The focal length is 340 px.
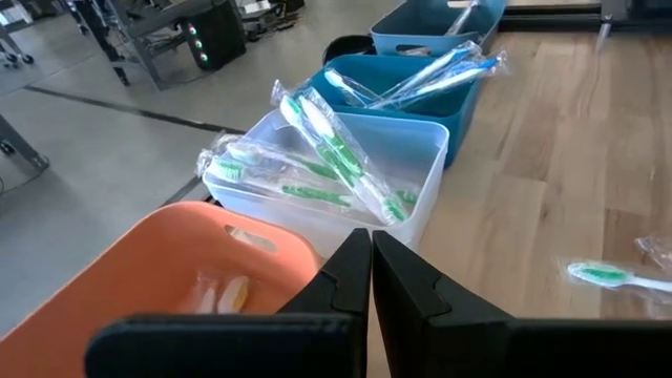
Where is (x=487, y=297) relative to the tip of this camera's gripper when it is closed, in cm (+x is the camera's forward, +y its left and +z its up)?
(12.8, -9.5, -5.5)

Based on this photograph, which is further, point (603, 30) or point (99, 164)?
point (99, 164)

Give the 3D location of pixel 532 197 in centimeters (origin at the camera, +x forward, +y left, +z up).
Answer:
(29.7, -17.2, -0.6)

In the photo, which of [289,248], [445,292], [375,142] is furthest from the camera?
[375,142]

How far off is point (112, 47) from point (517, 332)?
4445 mm

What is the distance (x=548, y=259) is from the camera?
0.822 feet

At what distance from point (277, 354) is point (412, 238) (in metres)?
0.211

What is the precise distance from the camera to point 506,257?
0.848 feet

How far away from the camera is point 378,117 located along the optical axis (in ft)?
1.046

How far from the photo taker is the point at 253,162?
0.303 m

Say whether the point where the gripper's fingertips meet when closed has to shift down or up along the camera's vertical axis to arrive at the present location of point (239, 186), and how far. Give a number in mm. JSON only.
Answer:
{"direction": "up", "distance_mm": 24}

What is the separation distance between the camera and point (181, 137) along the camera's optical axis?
2489 millimetres

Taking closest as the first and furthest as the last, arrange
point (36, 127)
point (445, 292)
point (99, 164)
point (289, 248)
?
point (445, 292) → point (289, 248) → point (99, 164) → point (36, 127)

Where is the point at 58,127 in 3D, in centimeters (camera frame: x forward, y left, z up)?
(303.3, 252.5, 57.8)

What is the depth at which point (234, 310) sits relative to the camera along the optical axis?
0.804ft

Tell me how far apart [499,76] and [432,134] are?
251mm

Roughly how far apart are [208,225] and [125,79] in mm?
4235

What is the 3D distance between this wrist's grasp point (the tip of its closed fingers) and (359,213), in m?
0.175

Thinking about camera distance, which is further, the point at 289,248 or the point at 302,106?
the point at 302,106

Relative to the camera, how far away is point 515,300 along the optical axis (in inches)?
9.14

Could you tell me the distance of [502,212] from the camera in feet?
0.956

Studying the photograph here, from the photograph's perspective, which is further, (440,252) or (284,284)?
(440,252)

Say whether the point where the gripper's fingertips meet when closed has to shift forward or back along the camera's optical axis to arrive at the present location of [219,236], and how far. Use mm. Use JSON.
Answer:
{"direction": "forward", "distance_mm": 139}

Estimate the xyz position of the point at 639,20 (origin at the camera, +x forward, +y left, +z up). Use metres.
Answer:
(0.484, -0.434, 0.246)

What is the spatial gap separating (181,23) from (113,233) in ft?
7.761

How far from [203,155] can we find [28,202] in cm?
269.2

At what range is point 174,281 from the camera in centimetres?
26.0
